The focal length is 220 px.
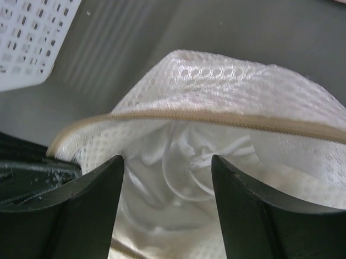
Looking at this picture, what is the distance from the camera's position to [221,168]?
0.404 ft

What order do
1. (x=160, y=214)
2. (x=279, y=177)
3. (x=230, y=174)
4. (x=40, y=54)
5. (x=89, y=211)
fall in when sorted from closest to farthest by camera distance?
(x=89, y=211)
(x=230, y=174)
(x=279, y=177)
(x=160, y=214)
(x=40, y=54)

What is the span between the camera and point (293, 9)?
15.6 centimetres

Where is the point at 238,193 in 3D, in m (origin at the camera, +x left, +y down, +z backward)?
(-0.028, 0.027, -0.093)

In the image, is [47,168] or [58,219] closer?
[58,219]

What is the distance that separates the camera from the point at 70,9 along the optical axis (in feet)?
0.653

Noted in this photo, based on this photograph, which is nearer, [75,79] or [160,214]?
[160,214]

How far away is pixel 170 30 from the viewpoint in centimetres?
18.7

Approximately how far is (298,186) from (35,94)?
272mm

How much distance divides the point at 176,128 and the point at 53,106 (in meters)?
0.148

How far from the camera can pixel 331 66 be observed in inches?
5.94

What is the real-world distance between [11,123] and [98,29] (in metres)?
0.159

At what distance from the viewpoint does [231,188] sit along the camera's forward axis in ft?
0.334

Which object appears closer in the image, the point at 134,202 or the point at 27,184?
the point at 27,184

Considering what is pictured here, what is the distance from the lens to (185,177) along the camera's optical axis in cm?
17.4

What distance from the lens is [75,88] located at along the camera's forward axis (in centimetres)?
22.3

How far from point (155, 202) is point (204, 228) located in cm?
4.5

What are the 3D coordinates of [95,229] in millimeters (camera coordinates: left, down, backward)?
(34, 44, -92)

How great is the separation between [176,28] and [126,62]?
0.056m

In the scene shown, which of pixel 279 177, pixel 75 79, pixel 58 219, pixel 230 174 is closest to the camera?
pixel 58 219

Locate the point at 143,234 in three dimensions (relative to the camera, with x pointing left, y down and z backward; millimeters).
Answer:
(24, 86, -175)

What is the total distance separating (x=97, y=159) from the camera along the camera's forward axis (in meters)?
0.134

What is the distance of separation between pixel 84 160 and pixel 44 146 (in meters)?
0.024
